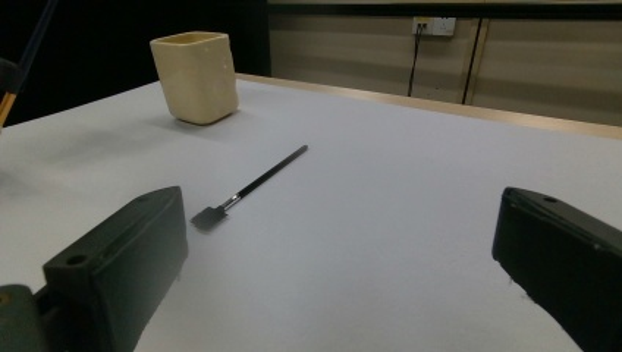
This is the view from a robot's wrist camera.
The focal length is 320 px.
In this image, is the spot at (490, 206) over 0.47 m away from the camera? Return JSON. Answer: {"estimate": false}
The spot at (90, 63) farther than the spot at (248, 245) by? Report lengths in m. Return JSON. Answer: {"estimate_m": 0.597}
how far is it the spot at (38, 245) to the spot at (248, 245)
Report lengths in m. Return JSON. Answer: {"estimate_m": 0.173}
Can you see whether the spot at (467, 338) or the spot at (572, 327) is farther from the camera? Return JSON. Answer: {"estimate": "spot at (467, 338)"}
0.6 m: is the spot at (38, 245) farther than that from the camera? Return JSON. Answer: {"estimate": false}
